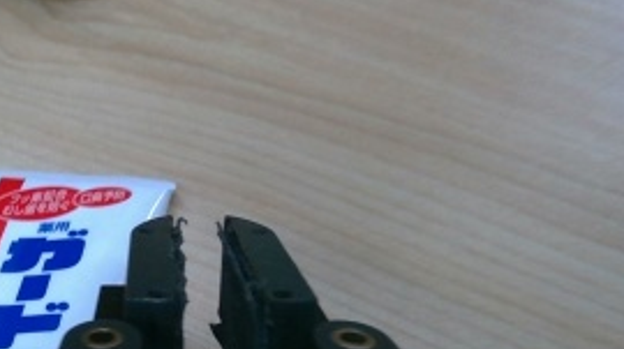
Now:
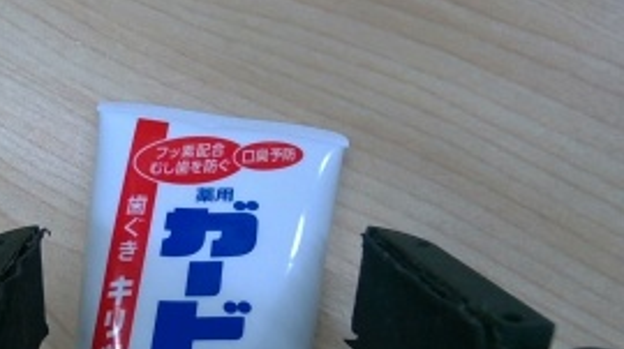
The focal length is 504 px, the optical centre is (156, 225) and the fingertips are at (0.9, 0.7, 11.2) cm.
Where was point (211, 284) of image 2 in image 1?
[38, 291]
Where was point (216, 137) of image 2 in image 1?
[61, 186]
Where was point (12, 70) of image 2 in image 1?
out of view
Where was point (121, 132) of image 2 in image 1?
out of view
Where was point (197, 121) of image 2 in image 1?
[51, 178]
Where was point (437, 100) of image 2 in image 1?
[254, 153]
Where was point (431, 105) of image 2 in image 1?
[248, 157]
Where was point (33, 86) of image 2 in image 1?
out of view
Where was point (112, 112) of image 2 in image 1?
out of view
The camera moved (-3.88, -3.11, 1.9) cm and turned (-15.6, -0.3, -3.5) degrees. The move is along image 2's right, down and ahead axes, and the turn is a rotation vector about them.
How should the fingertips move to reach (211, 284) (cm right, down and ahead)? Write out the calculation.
Match in image 1: (38, 291)
Lens distortion: small
Without the rotation = (38, 291) rotated by (15.6, 0.3, 3.5) degrees = (41, 146)
Disparity in x = 41 - 211 = -170 px
Pixels from centre = 41 - 156 = -115 px
Depth = (focal length × move right - pixels from centre × move ahead) / disparity = (504 × (-3.88) - (-115) × 1.9) / (-170) = (-1955.52 - (-218.5)) / (-170) = -1737.02 / (-170) = 10.2 cm
Right of the camera = (x - centre x) × depth / focal length = (211 - 156) × 10.2 / 504 = 1.1 cm
Down from the camera = (y - centre y) × depth / focal length = (284 - 225) × 10.2 / 504 = 1.2 cm
From the fingertips = (right, down, depth) - fingertips = (1.1, 1.2, 10.2) - (0.9, 0.7, 11.2) = (0.2, 0.5, -1.0) cm
If I closed now, would that point be between the fingertips? yes
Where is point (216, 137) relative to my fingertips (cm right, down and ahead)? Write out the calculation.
Match in image 1: (61, 186)
Lens distortion: small
Without the rotation = (61, 186) rotated by (15.6, 0.3, 3.5) degrees = (65, 35)
Disparity in x = 65 - 216 = -151 px
Pixels from centre = 65 - 156 = -91 px
Depth = (focal length × move right - pixels from centre × move ahead) / disparity = (504 × (-3.88) - (-91) × 1.9) / (-151) = (-1955.52 - (-172.9)) / (-151) = -1782.62 / (-151) = 11.8 cm
Right of the camera = (x - centre x) × depth / focal length = (216 - 156) × 11.8 / 504 = 1.4 cm
Down from the camera = (y - centre y) × depth / focal length = (137 - 225) × 11.8 / 504 = -2.1 cm
From the fingertips = (right, down, depth) - fingertips = (1.4, -2.1, 11.8) - (0.9, 0.7, 11.2) = (0.5, -2.8, 0.6) cm
If I closed now, would that point be between the fingertips? no
